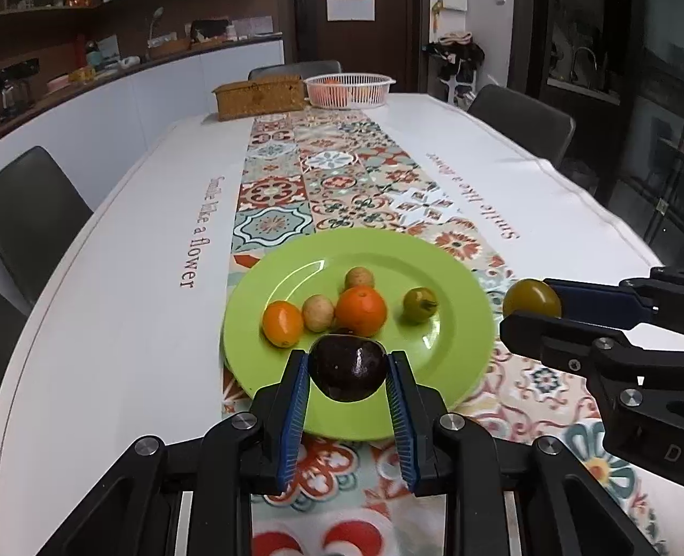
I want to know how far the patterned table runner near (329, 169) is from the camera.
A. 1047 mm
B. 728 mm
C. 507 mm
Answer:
C. 507 mm
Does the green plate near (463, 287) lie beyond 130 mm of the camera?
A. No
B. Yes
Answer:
B. Yes
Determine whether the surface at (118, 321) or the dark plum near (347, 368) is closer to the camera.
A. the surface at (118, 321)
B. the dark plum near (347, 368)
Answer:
B. the dark plum near (347, 368)
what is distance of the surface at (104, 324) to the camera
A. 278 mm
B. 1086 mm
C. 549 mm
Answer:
A. 278 mm
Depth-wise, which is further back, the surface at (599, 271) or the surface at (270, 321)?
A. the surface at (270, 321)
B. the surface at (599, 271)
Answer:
B. the surface at (599, 271)
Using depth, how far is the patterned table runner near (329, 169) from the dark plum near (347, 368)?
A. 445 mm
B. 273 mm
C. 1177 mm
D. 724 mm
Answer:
A. 445 mm
